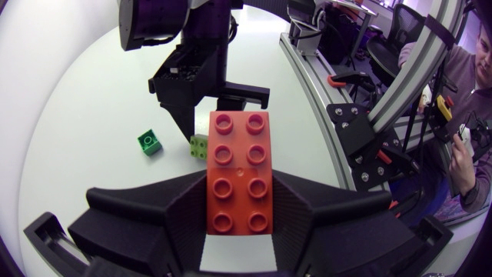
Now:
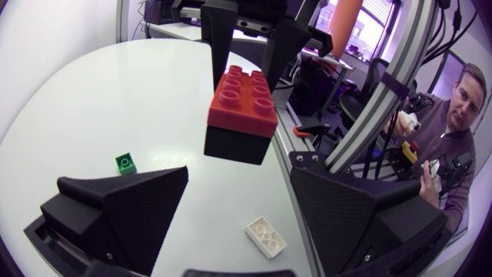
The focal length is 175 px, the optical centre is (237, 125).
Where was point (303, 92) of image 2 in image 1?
[328, 39]
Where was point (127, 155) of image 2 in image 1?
[150, 131]
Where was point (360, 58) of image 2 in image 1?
[382, 3]
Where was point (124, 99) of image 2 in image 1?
[140, 74]
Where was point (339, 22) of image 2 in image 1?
out of view
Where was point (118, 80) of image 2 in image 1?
[130, 56]
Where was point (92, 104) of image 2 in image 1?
[107, 87]
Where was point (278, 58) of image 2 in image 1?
moved
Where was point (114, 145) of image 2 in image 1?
[136, 123]
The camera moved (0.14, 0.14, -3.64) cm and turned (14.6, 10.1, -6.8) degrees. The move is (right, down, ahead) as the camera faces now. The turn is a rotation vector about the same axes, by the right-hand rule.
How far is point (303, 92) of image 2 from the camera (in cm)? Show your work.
In image 1: (328, 39)
Lens distortion: too large to triangulate
Depth by eye ≈ 167.8 cm
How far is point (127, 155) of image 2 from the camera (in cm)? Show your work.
In image 1: (150, 131)
Lens distortion: too large to triangulate
Depth by eye ≈ 26.5 cm
